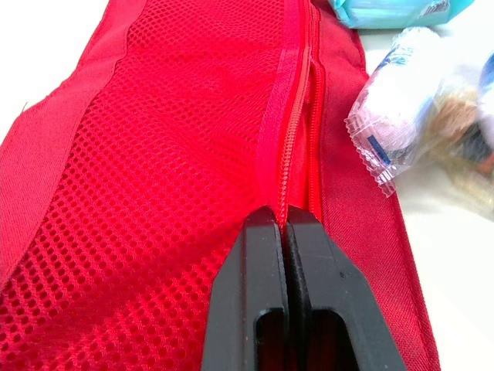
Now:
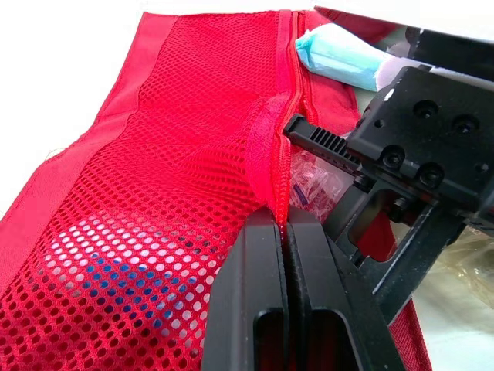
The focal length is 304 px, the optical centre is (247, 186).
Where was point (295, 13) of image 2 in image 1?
out of view
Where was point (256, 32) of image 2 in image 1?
out of view
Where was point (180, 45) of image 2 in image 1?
out of view
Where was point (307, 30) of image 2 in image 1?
out of view
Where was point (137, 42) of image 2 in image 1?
out of view
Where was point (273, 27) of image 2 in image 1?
out of view
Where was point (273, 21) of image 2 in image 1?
out of view
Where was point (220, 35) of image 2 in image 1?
out of view
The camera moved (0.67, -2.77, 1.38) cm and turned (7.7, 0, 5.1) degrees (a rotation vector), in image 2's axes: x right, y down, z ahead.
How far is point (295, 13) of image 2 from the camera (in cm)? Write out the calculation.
Match in image 1: out of view, so can't triangulate
Depth by eye ≈ 23.4 cm
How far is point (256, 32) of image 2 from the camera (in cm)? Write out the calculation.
Match in image 1: out of view, so can't triangulate
Depth by eye ≈ 23.3 cm
